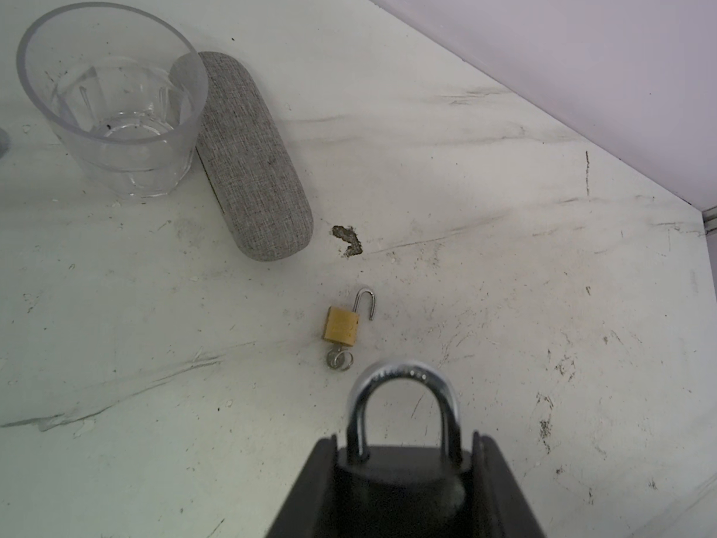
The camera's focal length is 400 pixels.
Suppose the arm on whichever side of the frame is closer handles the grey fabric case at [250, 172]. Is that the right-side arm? no
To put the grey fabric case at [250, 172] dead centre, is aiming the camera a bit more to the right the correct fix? no
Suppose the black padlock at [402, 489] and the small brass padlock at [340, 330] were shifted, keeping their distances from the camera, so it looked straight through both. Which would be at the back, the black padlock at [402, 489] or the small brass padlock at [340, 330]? the small brass padlock
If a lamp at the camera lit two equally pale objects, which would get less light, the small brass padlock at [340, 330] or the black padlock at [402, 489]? the small brass padlock
